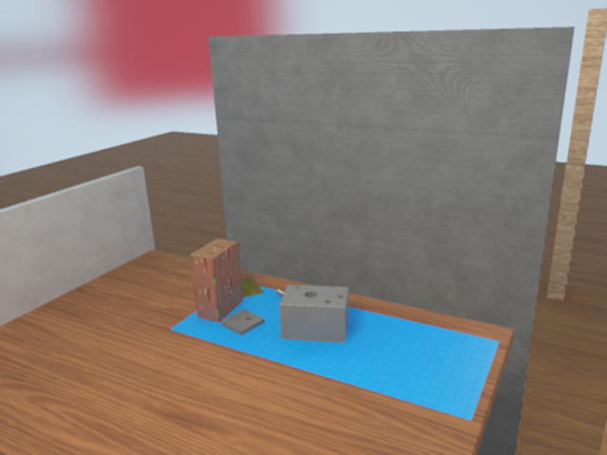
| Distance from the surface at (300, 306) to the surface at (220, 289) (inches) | 7.1 |
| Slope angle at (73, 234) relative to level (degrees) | 90 |
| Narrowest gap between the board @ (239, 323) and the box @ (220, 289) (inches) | 0.4 |
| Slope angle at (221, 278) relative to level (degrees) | 90 |
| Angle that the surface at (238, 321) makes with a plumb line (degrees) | 90 |
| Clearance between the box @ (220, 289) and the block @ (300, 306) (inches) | 4.7 |
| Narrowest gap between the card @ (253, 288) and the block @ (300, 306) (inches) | 4.8 |
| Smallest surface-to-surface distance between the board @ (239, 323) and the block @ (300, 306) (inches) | 1.7 |
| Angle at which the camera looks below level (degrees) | 21 |
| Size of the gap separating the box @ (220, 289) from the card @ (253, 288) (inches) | 0.5 |
